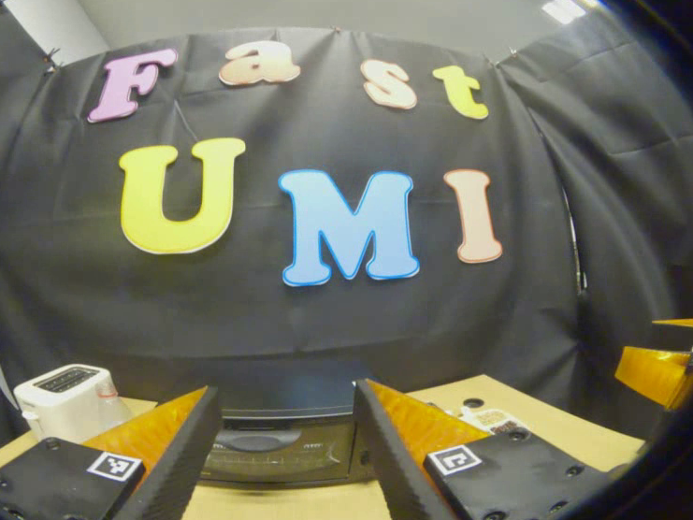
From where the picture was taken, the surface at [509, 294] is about 87 cm away.
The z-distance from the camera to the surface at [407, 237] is 79 cm.
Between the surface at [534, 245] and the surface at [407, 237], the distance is 51 cm.
